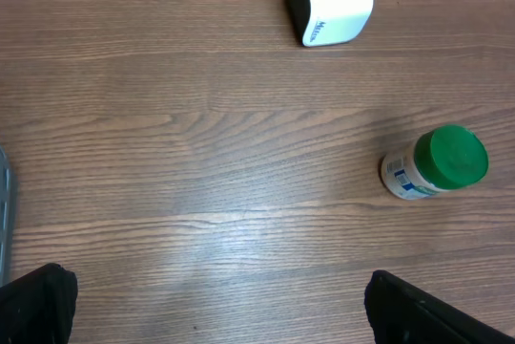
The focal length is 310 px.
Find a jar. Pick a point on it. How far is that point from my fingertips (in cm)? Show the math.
Where the fingertips would meet: pixel (216, 282), depth ≈ 9.5 cm
Jar: pixel (442, 163), depth ≈ 30.8 cm
Forward = object depth - fingertip depth = 30.8 - 9.5 = 21.3 cm
Right of the fingertips ≈ 22.4 cm
Down from the fingertips ≈ -4.3 cm
Distance = sqrt(forward^2 + right^2 + down^2) = sqrt(21.3^2 + 22.4^2 + (-4.3)^2) = 31.2 cm
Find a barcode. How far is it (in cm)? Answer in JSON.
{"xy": [395, 165], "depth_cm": 36.0}
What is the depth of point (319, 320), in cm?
33.2
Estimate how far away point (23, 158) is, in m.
0.34
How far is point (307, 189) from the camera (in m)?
0.37
